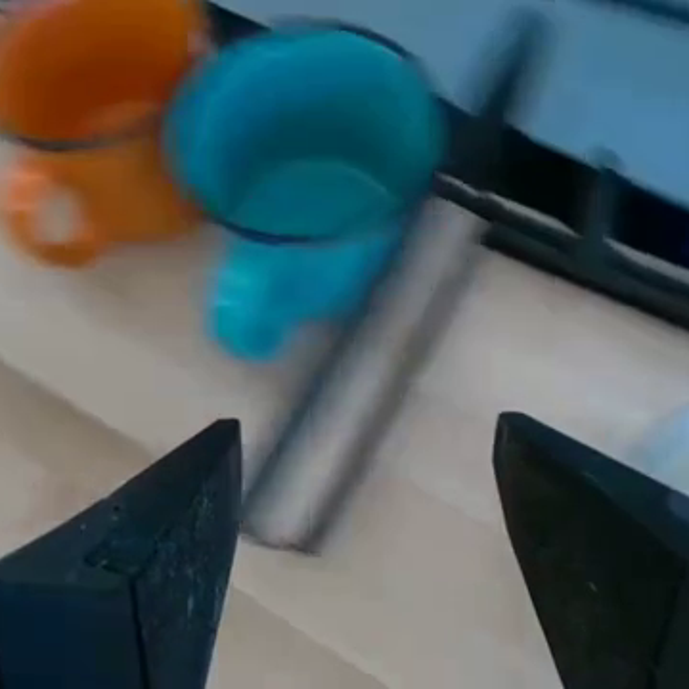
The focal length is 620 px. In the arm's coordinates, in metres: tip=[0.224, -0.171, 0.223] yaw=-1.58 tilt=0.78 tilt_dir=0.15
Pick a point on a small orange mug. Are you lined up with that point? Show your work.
Small orange mug: pixel (90, 58)
Where the gripper would land if it went straight down: (400, 559)
Error right in the picture ≈ -0.140 m
Error up in the picture ≈ 0.232 m
Picture right, in the arm's axes = (cos(yaw), sin(yaw)) = (cos(-1.58), sin(-1.58)) = (-0.009, -1.000)
Picture up, in the arm's axes = (-sin(yaw), cos(yaw)) = (1.000, -0.009)
Move = error right × picture right + error up × picture up = -0.140 × (-0.009, -1.000) + 0.232 × (1.000, -0.009) = (0.233, 0.138) m
New position = tip + move = (0.224, -0.171) + (0.233, 0.138) = (0.457, -0.033) m
Distance to move = √(0.233² + 0.138²) = 0.271 m
Lined up (within 0.02 m)? 0.271 ≥ 0.02, so no
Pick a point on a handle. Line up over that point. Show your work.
Handle: pixel (27, 184)
Where the gripper would land if it went straight down: (400, 559)
Error right in the picture ≈ -0.156 m
Error up in the picture ≈ 0.152 m
Picture right, in the arm's axes = (cos(yaw), sin(yaw)) = (cos(-1.58), sin(-1.58)) = (-0.009, -1.000)
Picture up, in the arm's axes = (-sin(yaw), cos(yaw)) = (1.000, -0.009)
Move = error right × picture right + error up × picture up = -0.156 × (-0.009, -1.000) + 0.152 × (1.000, -0.009) = (0.153, 0.155) m
New position = tip + move = (0.224, -0.171) + (0.153, 0.155) = (0.377, -0.016) m
Distance to move = √(0.153² + 0.155²) = 0.218 m
Already lined up (within 0.02 m)? 0.218 ≥ 0.02, so no
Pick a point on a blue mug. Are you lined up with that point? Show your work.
Blue mug: pixel (307, 117)
Where the gripper would land if it went straight down: (400, 559)
Error right in the picture ≈ -0.032 m
Error up in the picture ≈ 0.196 m
Picture right, in the arm's axes = (cos(yaw), sin(yaw)) = (cos(-1.58), sin(-1.58)) = (-0.009, -1.000)
Picture up, in the arm's axes = (-sin(yaw), cos(yaw)) = (1.000, -0.009)
Move = error right × picture right + error up × picture up = -0.032 × (-0.009, -1.000) + 0.196 × (1.000, -0.009) = (0.196, 0.030) m
New position = tip + move = (0.224, -0.171) + (0.196, 0.030) = (0.420, -0.141) m
Distance to move = √(0.196² + 0.030²) = 0.198 m
Lined up (within 0.02 m)? 0.198 ≥ 0.02, so no
